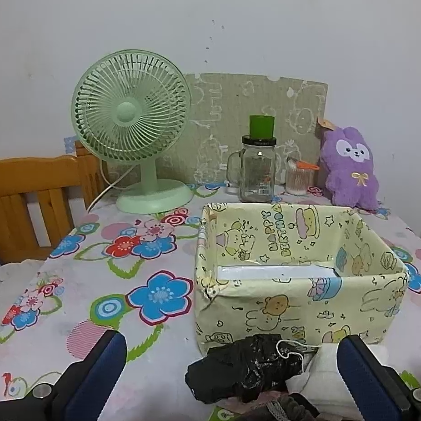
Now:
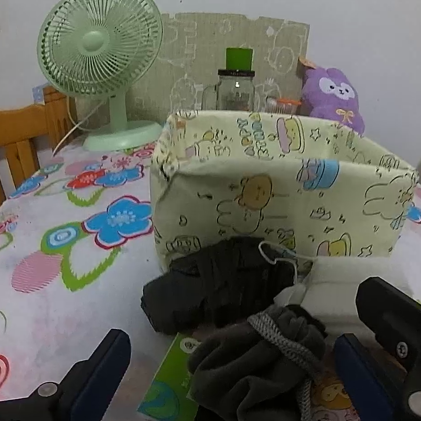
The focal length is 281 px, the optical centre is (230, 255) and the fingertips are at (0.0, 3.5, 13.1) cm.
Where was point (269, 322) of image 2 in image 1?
[280, 409]
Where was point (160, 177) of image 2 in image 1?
[204, 296]
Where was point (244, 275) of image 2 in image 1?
[265, 365]
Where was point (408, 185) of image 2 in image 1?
[401, 285]
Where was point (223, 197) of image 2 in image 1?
[251, 309]
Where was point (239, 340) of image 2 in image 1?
[260, 419]
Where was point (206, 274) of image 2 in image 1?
[237, 364]
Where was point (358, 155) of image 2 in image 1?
[364, 246]
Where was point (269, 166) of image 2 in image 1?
[286, 288]
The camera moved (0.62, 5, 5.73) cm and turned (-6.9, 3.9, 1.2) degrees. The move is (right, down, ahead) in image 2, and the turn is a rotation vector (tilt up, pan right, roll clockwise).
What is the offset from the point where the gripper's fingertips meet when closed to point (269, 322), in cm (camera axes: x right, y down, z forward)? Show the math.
In image 1: (280, 409)
Lens distortion: too large to triangulate
Depth by eye ≈ 11.3 cm
Right of the camera = (x − centre x) × depth / focal length = (269 − 230) × 11.3 / 281 = 1.6 cm
Down from the camera = (y − centre y) × depth / focal length = (322 − 255) × 11.3 / 281 = 2.7 cm
Offset = (right, down, depth) − fingertips = (1.6, 2.7, 11.3) − (0.0, 3.5, 13.1) = (1.6, -0.8, -1.8) cm
If I closed now, would that point be between the fingertips? maybe
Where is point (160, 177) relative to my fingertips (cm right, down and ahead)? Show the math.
In image 1: (204, 296)
Lens distortion: small
Corrected for the turn = (204, 296) rotated by (6.9, -3.9, -1.2) degrees = (185, 263)
Disparity in y = 263 − 177 = 86 px
Pixels from centre = 263 − 255 = 8 px
Depth = (focal length × move down − pixels from centre × move ahead) / disparity = (281 × 5 − 8 × 5.73) / 86 = (1405 − 45.84) / 86 = 1359.16 / 86 = 15.8 cm
Right of the camera ≈ -4.1 cm
Down from the camera ≈ -4.6 cm
Offset = (right, down, depth) − fingertips = (-4.1, -4.6, 15.8) − (0.0, 3.5, 13.1) = (-4.1, -8.1, 2.7) cm
If I closed now, would that point be between the fingertips? no
